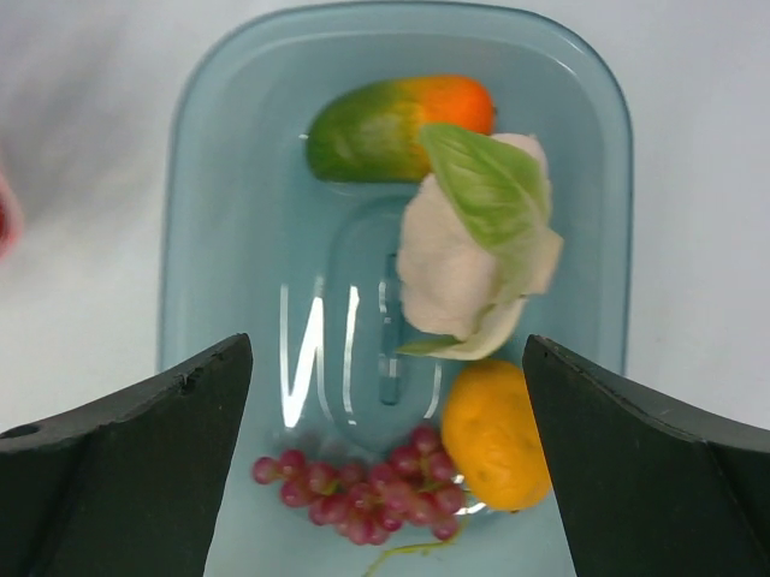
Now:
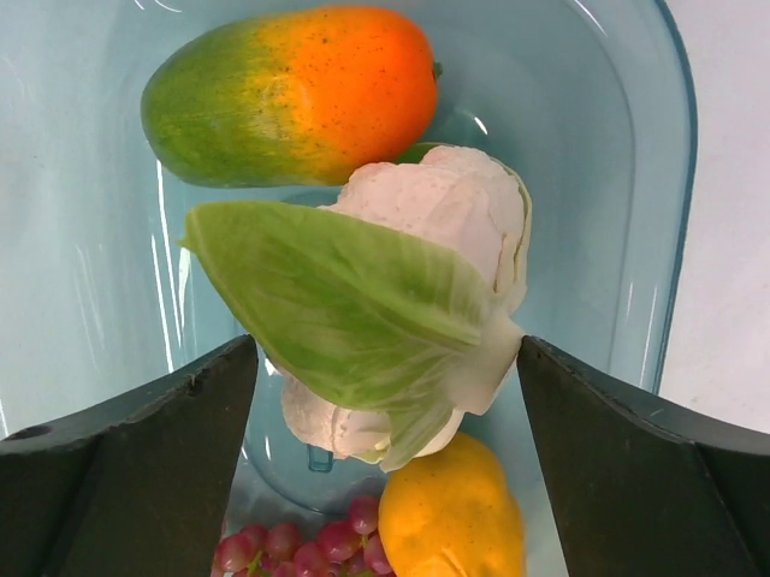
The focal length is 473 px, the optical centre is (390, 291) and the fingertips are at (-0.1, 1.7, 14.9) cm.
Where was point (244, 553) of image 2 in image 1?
[327, 475]
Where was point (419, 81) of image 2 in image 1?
[487, 114]
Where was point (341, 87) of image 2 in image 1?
[447, 112]
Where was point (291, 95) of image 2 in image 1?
[420, 115]
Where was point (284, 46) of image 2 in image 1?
[415, 90]
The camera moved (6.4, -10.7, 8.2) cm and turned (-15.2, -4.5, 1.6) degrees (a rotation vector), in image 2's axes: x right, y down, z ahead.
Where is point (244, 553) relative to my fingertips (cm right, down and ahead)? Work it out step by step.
Match in image 1: (327, 475)
Lens distortion: small
Corrected for the turn = (327, 475) rotated by (15.2, 4.5, -1.6) degrees = (371, 341)
Disparity in y = 341 - 553 = -212 px
Pixels from centre = 341 - 291 = 50 px
Depth = (focal length · move down - pixels from centre · move ahead) / disparity = (473 · (-10.7) - 50 · 8.2) / (-212) = (-5061.1 - 410) / (-212) = -5471.1 / (-212) = 25.8 cm
Right of the camera ≈ -8.1 cm
Down from the camera ≈ 14.5 cm
From the fingertips = (right, down, depth) - fingertips = (-8.1, 14.5, 25.8) - (-0.1, 1.7, 14.9) = (-8.0, 12.8, 10.9) cm
Would closing now pinch that exact spot? no
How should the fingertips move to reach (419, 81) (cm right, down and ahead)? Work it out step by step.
Match in image 1: (487, 114)
Lens distortion: small
Corrected for the turn = (487, 114) rotated by (15.2, 4.5, -1.6) degrees = (537, -59)
Disparity in y = -59 - 81 = -140 px
Pixels from centre = -59 - 291 = -350 px
Depth = (focal length · move down - pixels from centre · move ahead) / disparity = (473 · (-10.7) - (-350) · 8.2) / (-140) = (-5061.1 - (-2870)) / (-140) = -2191.1 / (-140) = 15.7 cm
Right of the camera = (x - centre x) · depth / focal length = (419 - 390) · 15.7 / 473 = 1.0 cm
Down from the camera = (y - centre y) · depth / focal length = (81 - 291) · 15.7 / 473 = -7.0 cm
From the fingertips = (right, down, depth) - fingertips = (1.0, -7.0, 15.7) - (-0.1, 1.7, 14.9) = (1.1, -8.7, 0.8) cm
Would closing now pinch that exact spot? no
